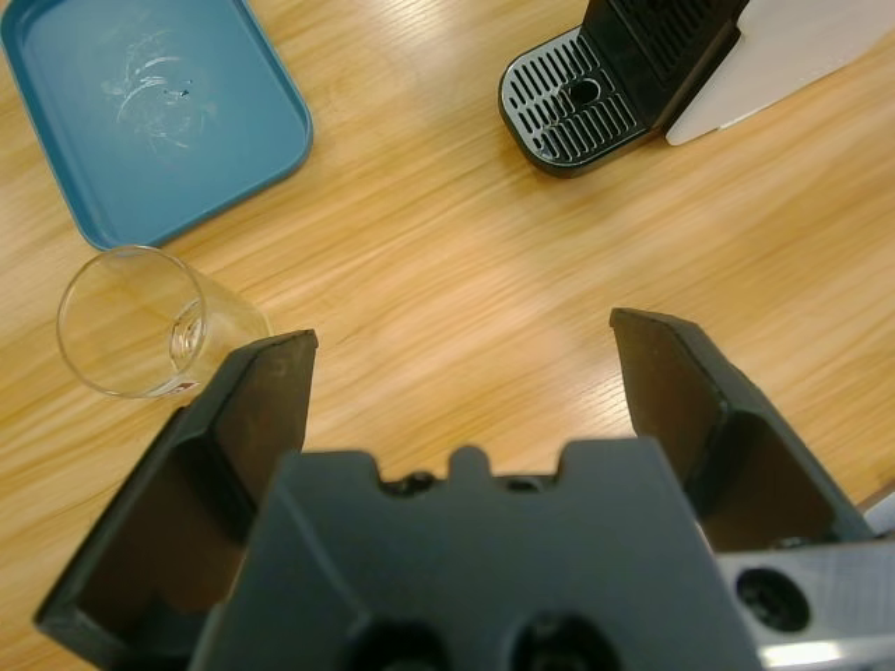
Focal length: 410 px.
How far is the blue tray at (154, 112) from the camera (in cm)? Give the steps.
True size ~ 17.3 cm
Opposite edges: (39, 144), (266, 39)
Size in the image = sqrt((266 - 39)**2 + (144 - 39)**2) = 250 px
Distance = focal length * true size / size in the image = 410 * 17.3 / 250 = 28.4 cm
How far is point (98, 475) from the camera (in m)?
0.264
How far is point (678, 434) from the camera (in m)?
0.090
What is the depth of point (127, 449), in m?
0.265
